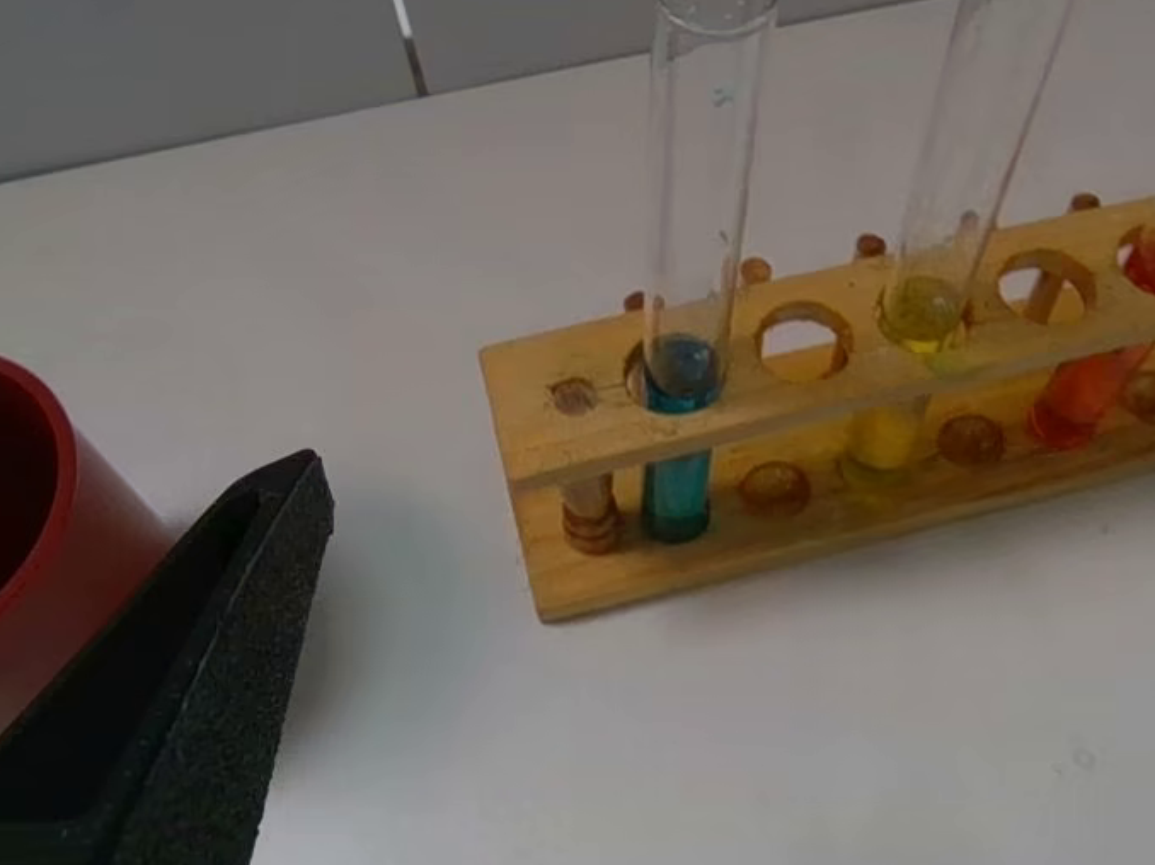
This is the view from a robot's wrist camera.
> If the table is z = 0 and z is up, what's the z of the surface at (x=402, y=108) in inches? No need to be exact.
It's 0 inches up.
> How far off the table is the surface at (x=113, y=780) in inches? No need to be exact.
It's 9 inches up.
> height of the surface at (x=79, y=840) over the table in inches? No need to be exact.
Its height is 9 inches.
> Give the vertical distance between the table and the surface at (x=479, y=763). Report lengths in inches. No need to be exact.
Its height is 0 inches.
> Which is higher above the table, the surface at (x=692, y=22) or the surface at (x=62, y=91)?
It's the surface at (x=692, y=22).
